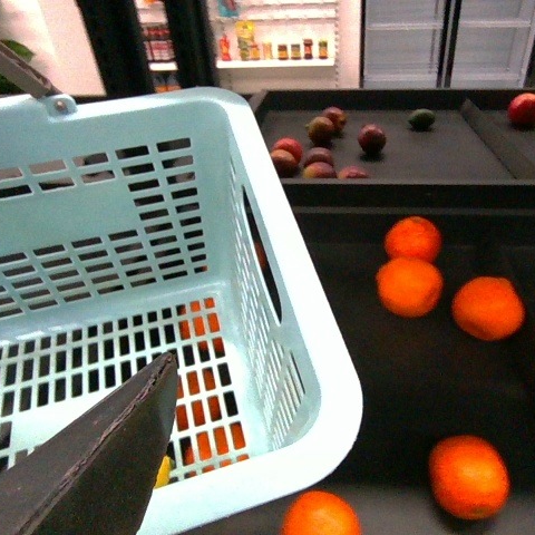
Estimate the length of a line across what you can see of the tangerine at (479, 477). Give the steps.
True span ≈ 7.7 cm
Edges: (429, 477), (508, 477)
Apparent span = 508 - 429 = 79 px
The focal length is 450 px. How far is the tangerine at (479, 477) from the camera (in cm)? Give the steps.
Depth = focal length · true span / apparent span = 450 · 7.7 / 79 = 43.9 cm
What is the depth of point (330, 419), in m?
0.178
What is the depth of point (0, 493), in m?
0.061
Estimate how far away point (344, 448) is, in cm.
16.9
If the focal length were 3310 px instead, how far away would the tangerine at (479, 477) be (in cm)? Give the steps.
Depth = focal length · true span / apparent span = 3310 · 7.7 / 79 = 322.6 cm
